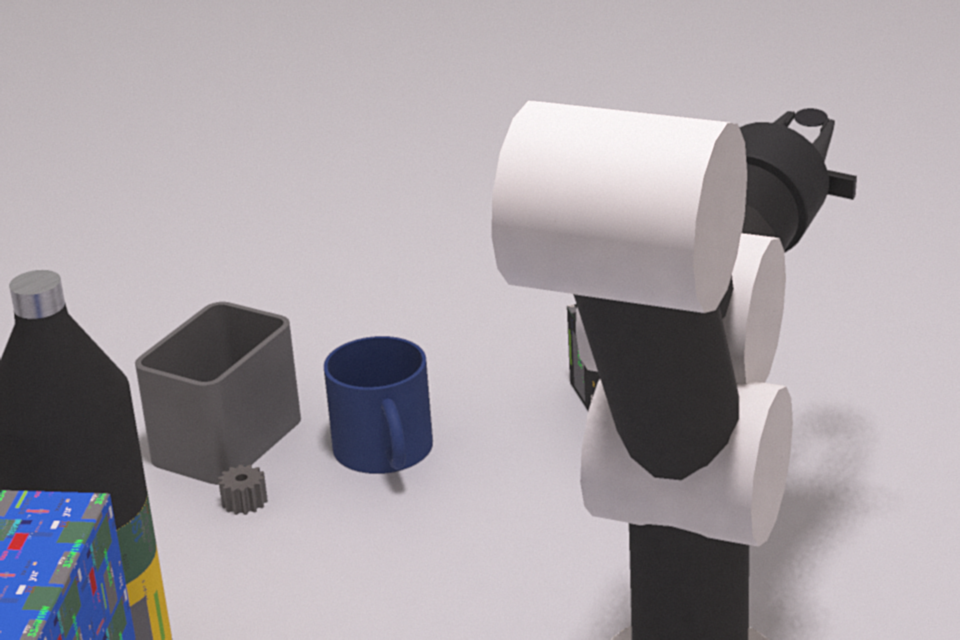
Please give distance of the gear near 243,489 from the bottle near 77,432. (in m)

0.3 m

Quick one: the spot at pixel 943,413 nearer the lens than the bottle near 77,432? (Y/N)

N

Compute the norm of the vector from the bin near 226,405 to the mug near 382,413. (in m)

My estimate is 0.1 m.

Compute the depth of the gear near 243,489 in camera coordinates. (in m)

It's 1.5 m away.

